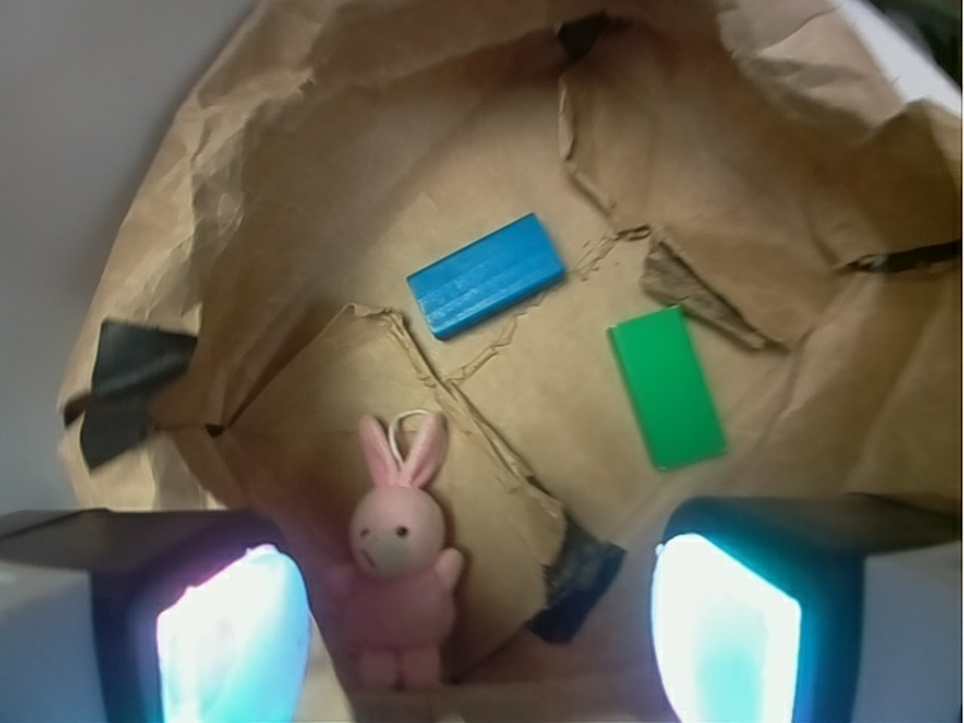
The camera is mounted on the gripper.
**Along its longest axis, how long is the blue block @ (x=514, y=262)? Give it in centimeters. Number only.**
6.1

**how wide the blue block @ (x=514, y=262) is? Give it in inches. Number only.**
1.3

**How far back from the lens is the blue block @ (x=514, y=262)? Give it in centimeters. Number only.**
21.1

